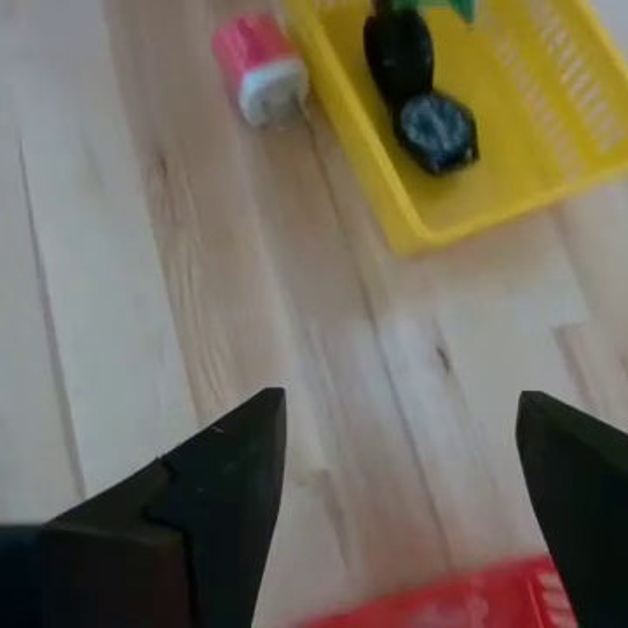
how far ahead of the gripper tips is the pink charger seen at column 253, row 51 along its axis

Close to 6.2 inches.

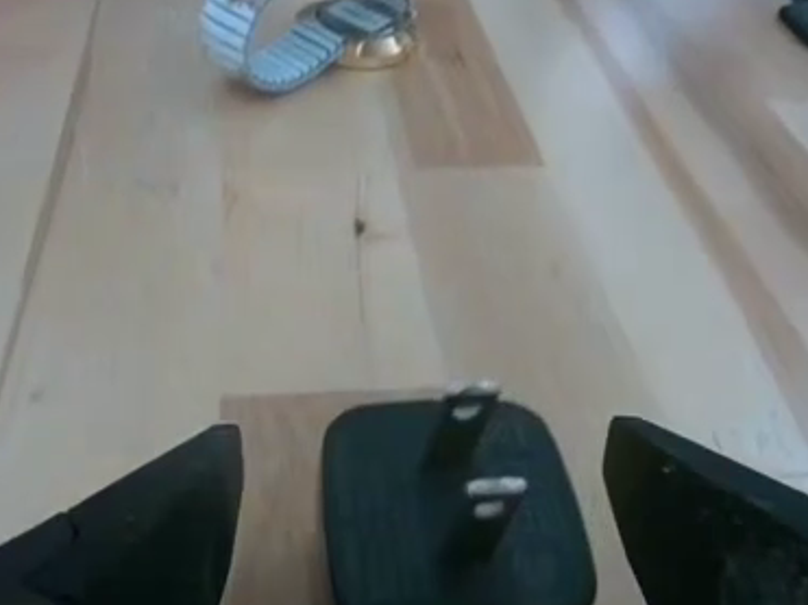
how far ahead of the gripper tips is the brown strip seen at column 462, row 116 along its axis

Close to 5.0 inches.

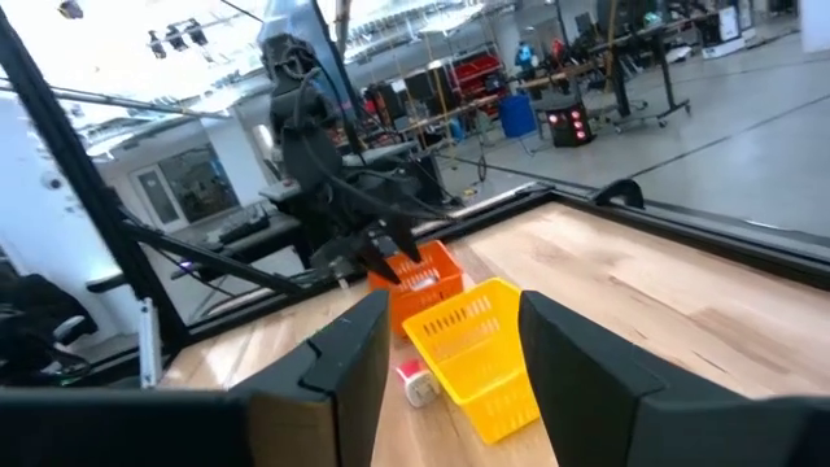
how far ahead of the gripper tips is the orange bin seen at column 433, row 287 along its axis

Close to 13.5 inches.

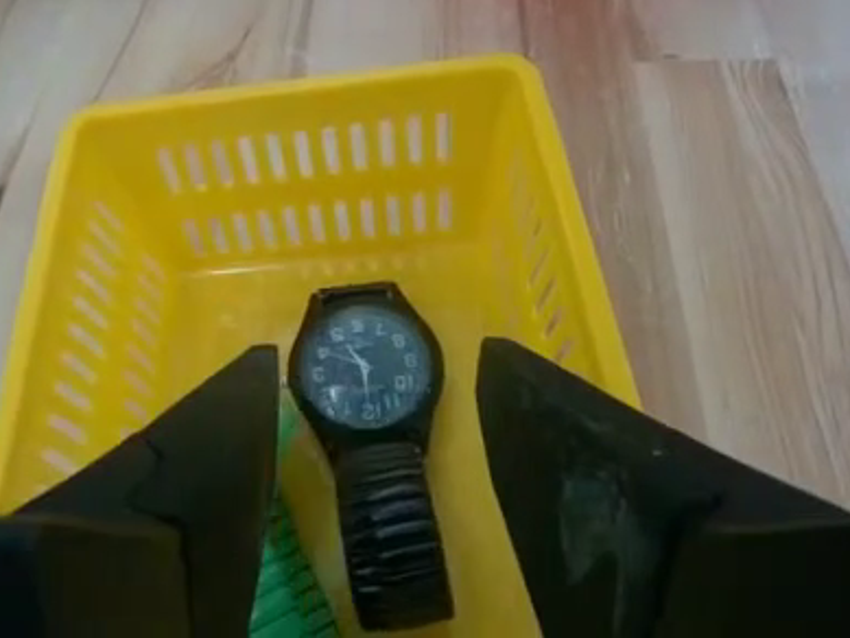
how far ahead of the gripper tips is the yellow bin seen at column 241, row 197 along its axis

Close to 3.4 inches.

